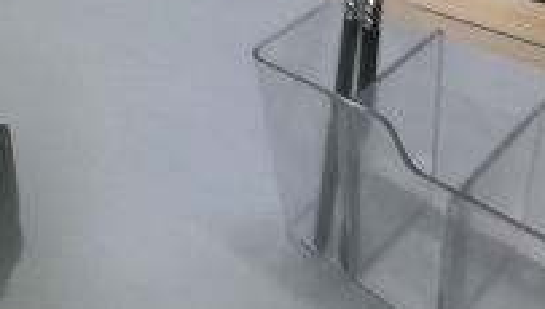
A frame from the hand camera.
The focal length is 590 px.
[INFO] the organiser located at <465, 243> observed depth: 0.18 m
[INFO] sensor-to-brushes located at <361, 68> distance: 0.23 m
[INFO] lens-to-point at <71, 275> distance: 0.27 m
